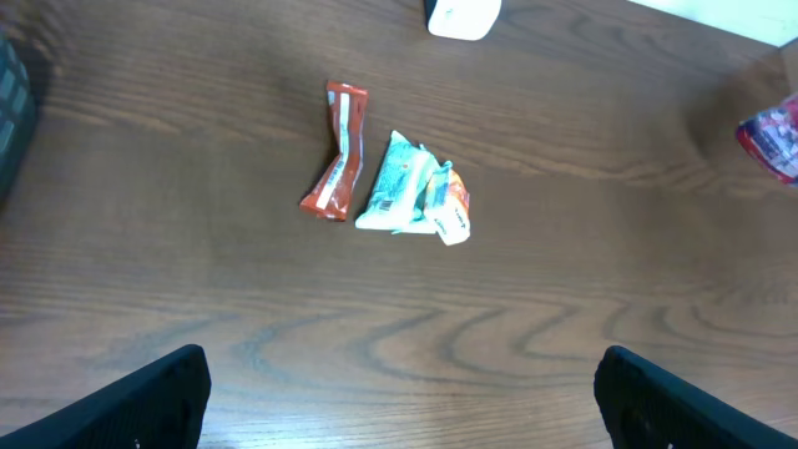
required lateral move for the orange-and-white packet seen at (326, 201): Left
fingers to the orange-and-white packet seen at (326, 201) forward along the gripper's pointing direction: 0.32 m
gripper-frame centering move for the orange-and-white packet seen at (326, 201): Left 0.08 m and down 0.09 m
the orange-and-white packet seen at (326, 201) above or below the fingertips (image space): Above
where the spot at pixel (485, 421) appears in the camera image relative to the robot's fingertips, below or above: Below
